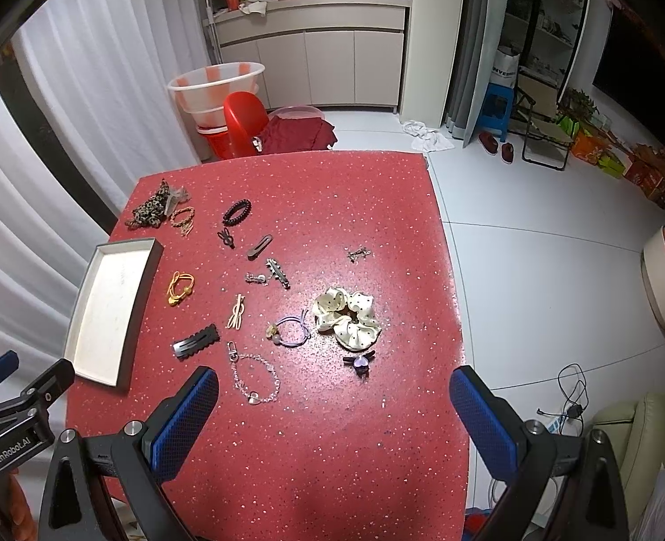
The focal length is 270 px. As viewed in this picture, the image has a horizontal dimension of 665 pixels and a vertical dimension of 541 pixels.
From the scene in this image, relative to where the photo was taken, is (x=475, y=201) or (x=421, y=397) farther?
(x=475, y=201)

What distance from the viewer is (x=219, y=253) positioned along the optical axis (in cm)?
45.7

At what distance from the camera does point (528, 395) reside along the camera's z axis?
0.767 m

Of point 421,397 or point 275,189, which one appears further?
point 275,189

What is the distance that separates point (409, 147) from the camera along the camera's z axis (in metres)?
1.447

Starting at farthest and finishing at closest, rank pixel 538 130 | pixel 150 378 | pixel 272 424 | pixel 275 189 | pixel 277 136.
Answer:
pixel 538 130
pixel 277 136
pixel 275 189
pixel 150 378
pixel 272 424

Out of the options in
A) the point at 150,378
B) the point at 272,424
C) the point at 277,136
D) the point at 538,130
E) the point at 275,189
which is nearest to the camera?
the point at 272,424

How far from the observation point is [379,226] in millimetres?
467

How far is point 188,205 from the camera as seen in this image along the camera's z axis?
0.530m

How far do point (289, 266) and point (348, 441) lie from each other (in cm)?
27.7

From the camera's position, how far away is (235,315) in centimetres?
39.5

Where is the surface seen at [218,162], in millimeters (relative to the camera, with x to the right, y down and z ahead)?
(-277, -267, 595)

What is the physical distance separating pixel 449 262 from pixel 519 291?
2.691 ft

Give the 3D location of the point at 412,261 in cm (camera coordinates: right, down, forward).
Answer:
(13.0, -1.5, 43.1)

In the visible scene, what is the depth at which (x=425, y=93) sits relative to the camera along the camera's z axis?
1341mm

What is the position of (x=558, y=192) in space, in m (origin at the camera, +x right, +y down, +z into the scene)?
(1.468, -0.547, 1.285)

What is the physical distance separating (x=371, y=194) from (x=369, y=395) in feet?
1.172

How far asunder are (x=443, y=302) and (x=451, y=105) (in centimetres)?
157.6

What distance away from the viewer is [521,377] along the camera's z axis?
0.805 metres

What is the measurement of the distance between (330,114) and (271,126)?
0.773 metres

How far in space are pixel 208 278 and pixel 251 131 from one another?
71.4 cm

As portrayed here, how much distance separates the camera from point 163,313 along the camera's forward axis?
1.332 ft

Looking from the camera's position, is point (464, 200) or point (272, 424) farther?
point (464, 200)
